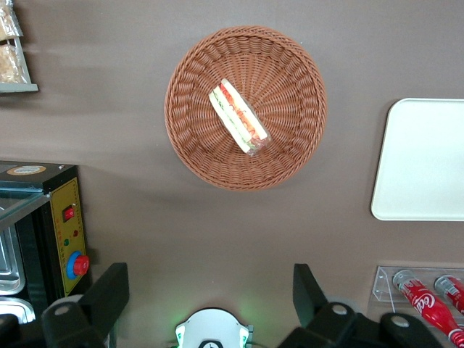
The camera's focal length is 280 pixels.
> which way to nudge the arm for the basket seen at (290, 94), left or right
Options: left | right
right
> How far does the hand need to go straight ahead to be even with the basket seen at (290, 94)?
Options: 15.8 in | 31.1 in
15.8 in
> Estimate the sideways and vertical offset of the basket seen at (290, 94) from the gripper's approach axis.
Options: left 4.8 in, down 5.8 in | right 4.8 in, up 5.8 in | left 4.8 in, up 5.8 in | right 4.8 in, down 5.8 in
right 4.8 in, up 5.8 in
